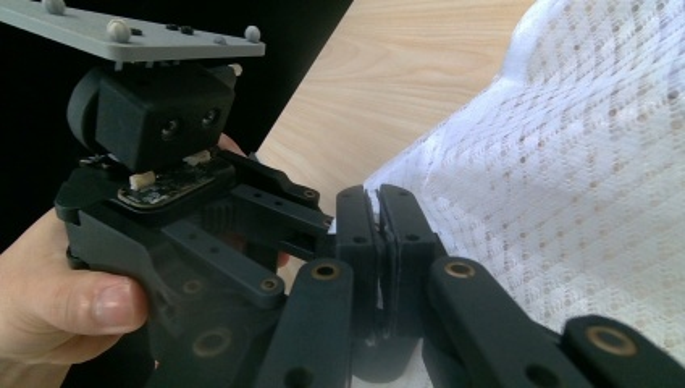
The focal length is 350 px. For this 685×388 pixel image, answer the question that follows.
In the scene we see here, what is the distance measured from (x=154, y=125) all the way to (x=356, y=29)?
0.853 feet

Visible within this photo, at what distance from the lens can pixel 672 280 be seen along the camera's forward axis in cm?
10.8

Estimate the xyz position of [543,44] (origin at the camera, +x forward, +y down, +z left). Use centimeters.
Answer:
(15.1, -6.5, -8.8)

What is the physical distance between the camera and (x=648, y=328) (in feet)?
0.354

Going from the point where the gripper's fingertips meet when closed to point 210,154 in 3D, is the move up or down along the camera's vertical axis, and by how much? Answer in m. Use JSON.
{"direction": "up", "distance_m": 0.027}

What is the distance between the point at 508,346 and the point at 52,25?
5.90 inches

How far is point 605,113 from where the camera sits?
132mm

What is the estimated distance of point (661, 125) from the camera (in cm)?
11.9

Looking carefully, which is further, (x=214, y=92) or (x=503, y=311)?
(x=214, y=92)

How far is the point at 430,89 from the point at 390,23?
0.329 feet

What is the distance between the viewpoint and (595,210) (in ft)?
0.419

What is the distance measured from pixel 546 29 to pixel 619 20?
0.024m

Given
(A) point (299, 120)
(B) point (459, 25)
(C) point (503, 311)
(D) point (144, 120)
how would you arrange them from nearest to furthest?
1. (C) point (503, 311)
2. (D) point (144, 120)
3. (B) point (459, 25)
4. (A) point (299, 120)

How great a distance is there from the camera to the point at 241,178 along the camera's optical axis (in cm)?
16.7

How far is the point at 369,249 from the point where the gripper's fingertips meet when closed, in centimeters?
3.6

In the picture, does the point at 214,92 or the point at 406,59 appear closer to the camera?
the point at 214,92

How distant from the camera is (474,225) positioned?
0.531ft

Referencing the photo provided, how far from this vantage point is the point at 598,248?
0.410ft

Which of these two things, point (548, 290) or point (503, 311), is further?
point (548, 290)

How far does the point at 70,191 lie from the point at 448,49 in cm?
21.9

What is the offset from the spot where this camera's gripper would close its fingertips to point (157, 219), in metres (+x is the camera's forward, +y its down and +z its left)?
(0.011, 0.000, 0.074)

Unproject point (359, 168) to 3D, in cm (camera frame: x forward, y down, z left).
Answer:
(24.4, -1.8, -1.3)

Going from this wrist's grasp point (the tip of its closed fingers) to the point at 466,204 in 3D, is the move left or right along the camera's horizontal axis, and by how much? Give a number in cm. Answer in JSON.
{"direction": "right", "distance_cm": 5.1}

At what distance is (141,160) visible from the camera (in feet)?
0.417

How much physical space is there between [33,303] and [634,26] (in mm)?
245

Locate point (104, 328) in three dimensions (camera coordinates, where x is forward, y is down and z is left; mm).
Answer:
(118, 46, 81)

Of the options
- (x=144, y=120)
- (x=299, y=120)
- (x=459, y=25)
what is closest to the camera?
(x=144, y=120)
